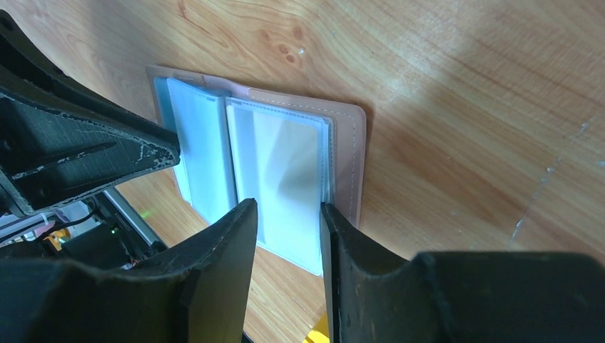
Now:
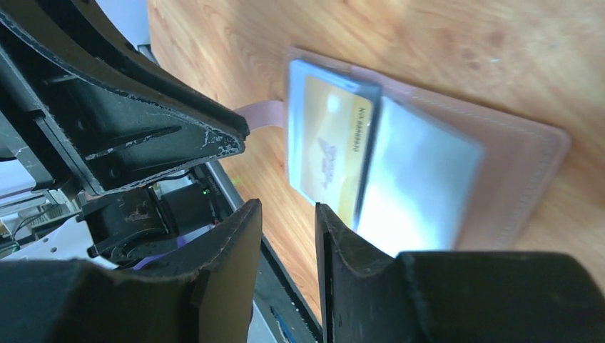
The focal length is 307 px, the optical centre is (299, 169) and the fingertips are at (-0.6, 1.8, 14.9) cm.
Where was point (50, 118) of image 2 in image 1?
out of view
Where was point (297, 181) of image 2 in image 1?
[189, 196]
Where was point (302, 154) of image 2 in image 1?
[186, 169]
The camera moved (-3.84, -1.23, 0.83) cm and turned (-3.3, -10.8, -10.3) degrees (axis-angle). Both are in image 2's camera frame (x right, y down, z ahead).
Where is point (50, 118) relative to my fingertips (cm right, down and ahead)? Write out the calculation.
Same point in image 1: out of view, so can't triangulate
Depth by eye ~ 14.2 cm
Right of the camera ~ -11.7 cm
Down from the camera ~ -2.4 cm
Offset = (right, down, depth) - fingertips = (-11.7, -2.4, 14.2) - (-0.6, 1.8, 14.9) = (-11.1, -4.2, -0.7) cm
Would closing now pinch that exact spot? no
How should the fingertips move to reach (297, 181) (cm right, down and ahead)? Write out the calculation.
Same point in image 1: (189, 196)
Lens distortion: small
Without the rotation = (189, 196) rotated by (3.3, 10.8, 10.3) degrees = (249, 163)
Disparity in x = 249 - 297 = -48 px
Pixels from centre = 249 - 299 = -50 px
Depth = (focal length * move right - pixels from centre * move ahead) / disparity = (307 * (-3.84) - (-50) * 0.83) / (-48) = (-1178.88 - (-41.5)) / (-48) = -1137.38 / (-48) = 23.7 cm
Right of the camera = (x - centre x) * depth / focal length = (297 - 299) * 23.7 / 307 = -0.2 cm
Down from the camera = (y - centre y) * depth / focal length = (181 - 169) * 23.7 / 307 = 0.9 cm
Offset = (right, down, depth) - fingertips = (-0.2, 0.9, 23.7) - (-0.6, 1.8, 14.9) = (0.4, -0.9, 8.8) cm
Would closing now pinch that exact spot? no
